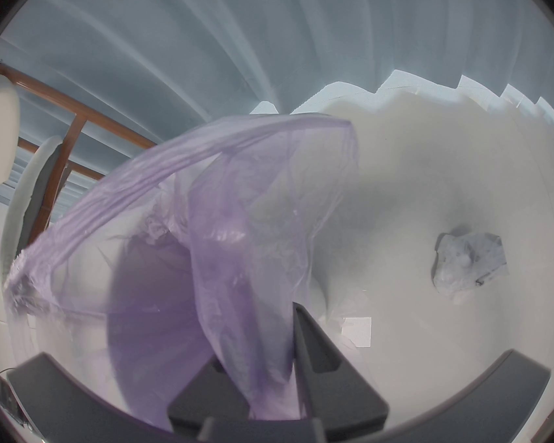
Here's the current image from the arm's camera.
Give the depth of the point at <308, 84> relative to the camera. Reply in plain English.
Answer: The point at <308, 84> has a depth from the camera of 13.5 inches.
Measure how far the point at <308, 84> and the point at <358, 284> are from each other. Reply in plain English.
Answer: The Euclidean distance from the point at <308, 84> to the point at <358, 284> measures 18.0 inches.
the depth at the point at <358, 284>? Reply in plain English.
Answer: The camera is separated from the point at <358, 284> by 10.3 inches.
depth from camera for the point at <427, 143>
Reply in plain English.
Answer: The point at <427, 143> sits 10.1 inches from the camera.
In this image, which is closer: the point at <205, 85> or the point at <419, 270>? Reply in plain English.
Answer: Between the point at <205, 85> and the point at <419, 270>, the lens is nearest to the point at <419, 270>.
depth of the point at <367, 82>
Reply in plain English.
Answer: Seen from the camera, the point at <367, 82> lies at a depth of 11.5 inches.
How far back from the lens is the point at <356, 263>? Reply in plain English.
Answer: The camera depth at the point at <356, 263> is 10.7 inches.
